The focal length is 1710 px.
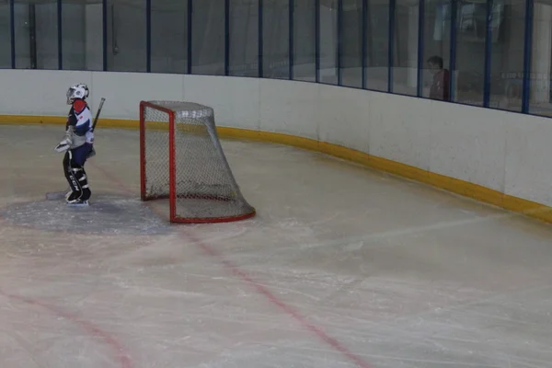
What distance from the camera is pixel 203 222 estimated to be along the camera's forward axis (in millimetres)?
14434

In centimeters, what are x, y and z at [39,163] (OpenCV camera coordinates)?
(-276, -24, 1996)

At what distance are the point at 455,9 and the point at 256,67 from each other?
25.0 ft

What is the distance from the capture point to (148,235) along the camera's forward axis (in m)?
13.8

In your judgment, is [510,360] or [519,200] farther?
[519,200]

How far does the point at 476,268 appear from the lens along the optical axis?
12079mm

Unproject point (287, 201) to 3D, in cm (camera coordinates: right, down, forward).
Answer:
(11, 17, 1624)

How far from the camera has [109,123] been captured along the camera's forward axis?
85.8ft

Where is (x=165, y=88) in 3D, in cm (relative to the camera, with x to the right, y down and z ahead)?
(-165, -142, 2552)

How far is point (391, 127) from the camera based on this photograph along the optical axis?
18.8 meters

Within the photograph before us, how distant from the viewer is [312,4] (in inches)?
898

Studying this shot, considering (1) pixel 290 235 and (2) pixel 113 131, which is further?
(2) pixel 113 131

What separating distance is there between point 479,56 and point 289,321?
716 centimetres

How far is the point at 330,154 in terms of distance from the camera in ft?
69.9

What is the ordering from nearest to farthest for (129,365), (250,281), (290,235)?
1. (129,365)
2. (250,281)
3. (290,235)

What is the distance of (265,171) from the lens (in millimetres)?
19351

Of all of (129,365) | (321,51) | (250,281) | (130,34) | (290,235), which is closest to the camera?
(129,365)

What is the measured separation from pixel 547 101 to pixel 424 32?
12.2ft

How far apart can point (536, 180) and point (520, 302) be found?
4052mm

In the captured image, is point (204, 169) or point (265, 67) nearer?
point (204, 169)

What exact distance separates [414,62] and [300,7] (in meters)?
4.75

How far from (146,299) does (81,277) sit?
3.37 ft

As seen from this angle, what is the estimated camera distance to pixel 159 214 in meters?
15.1
